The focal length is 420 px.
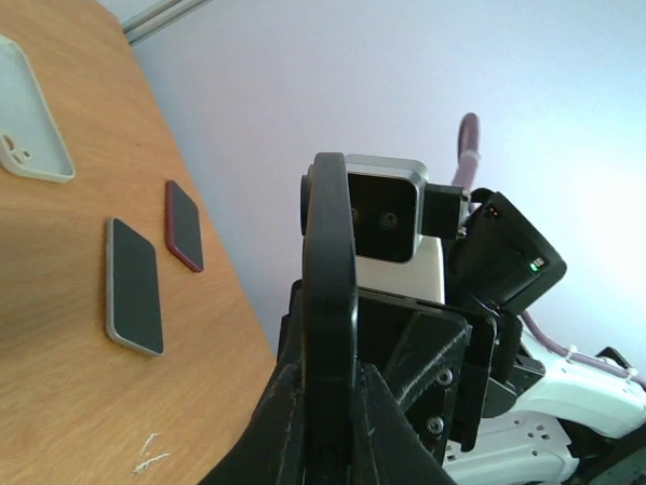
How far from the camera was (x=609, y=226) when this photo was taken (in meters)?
0.68

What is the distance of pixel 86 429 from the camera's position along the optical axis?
310 millimetres

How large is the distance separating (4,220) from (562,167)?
737 mm

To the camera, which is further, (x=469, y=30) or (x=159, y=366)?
(x=469, y=30)

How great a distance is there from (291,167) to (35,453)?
560 millimetres

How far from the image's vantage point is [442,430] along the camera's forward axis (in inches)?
6.88

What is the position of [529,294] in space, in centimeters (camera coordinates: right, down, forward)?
(12.8, 3.2, 25.9)

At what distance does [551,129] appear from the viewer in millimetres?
681

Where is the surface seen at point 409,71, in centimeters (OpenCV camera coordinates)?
(14.8, -29.0, 71.3)

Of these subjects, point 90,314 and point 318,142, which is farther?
point 318,142

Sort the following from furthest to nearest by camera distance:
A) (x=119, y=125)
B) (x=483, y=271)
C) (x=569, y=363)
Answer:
(x=119, y=125), (x=569, y=363), (x=483, y=271)

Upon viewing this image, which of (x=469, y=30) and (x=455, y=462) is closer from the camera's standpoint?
(x=455, y=462)

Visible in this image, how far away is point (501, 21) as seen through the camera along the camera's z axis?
2.248ft

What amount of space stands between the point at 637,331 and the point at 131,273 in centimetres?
76.1

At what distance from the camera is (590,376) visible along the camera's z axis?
36.0 cm

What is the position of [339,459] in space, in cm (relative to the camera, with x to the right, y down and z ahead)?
(0.3, 3.7, 7.3)

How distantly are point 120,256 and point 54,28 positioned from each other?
0.33m

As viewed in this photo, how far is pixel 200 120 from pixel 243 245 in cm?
24.2

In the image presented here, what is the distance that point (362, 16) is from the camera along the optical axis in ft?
2.36

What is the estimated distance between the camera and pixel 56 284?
34.4 cm

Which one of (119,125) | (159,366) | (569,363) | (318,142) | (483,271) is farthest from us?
(318,142)

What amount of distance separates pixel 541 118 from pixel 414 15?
27.4 cm

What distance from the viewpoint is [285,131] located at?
745 millimetres
